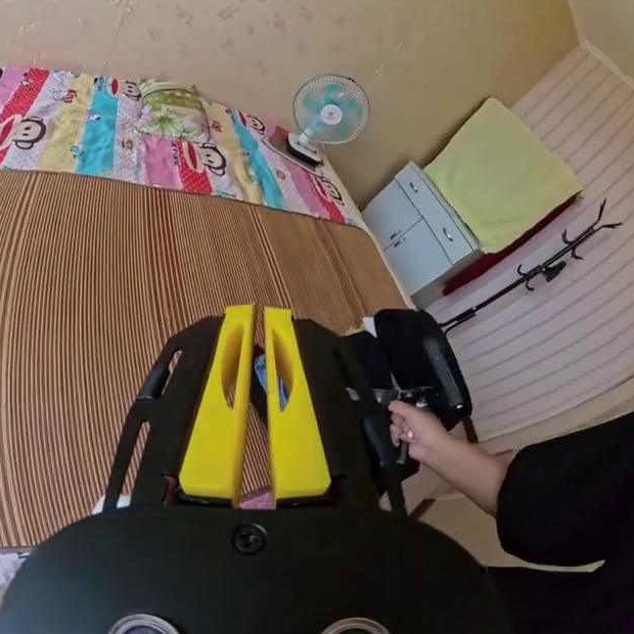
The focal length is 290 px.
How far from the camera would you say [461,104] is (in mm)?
1901

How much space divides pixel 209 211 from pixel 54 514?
86.8 centimetres

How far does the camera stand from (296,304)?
83.6cm

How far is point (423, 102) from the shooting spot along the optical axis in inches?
71.23

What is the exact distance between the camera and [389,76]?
1.53 meters

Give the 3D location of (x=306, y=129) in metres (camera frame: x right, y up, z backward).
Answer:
(-0.024, 1.079, -1.459)

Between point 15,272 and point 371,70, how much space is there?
211.5cm

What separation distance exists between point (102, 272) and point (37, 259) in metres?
0.16

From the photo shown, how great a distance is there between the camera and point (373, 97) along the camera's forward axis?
5.468 ft

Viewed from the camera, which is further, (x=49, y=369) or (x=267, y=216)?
(x=267, y=216)

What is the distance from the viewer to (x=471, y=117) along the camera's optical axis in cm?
199.5

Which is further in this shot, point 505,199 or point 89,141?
point 505,199

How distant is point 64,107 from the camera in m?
0.62

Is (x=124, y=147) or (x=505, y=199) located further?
(x=505, y=199)

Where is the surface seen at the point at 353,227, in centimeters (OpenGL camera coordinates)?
(19.1, 44.5, -140.8)

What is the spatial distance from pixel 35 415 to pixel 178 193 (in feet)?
2.42

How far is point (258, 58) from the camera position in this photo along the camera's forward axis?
1166mm

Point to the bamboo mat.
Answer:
(24, 325)
